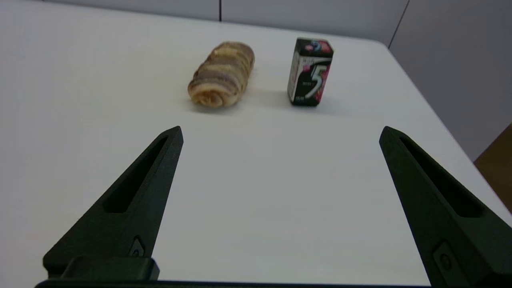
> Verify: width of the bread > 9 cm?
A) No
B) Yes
A
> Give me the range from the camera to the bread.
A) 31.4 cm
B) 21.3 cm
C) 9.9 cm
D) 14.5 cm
A
